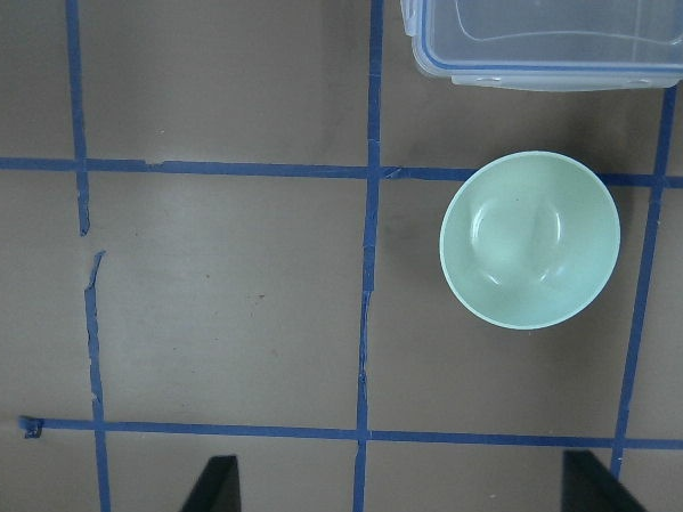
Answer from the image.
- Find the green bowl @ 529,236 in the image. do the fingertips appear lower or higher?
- lower
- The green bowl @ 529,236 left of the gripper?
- nope
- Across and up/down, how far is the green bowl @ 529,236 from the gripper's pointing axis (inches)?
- right 5.1 in / up 2.4 in
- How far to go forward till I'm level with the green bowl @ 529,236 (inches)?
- ~11.6 in
